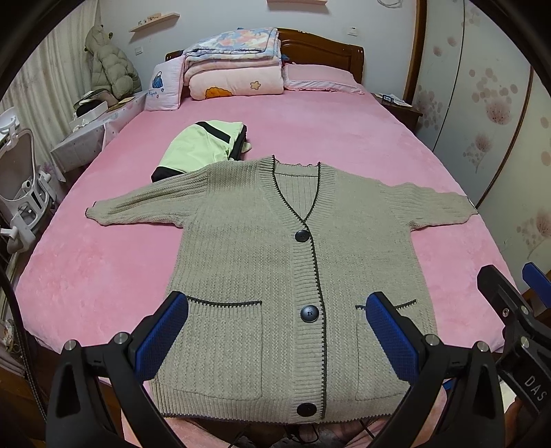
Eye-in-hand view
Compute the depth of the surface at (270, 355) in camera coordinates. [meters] 0.277 m.
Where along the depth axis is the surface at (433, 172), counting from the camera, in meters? 0.631 m.
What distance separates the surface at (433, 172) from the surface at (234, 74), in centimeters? 121.8 cm.
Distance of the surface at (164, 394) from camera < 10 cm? No.
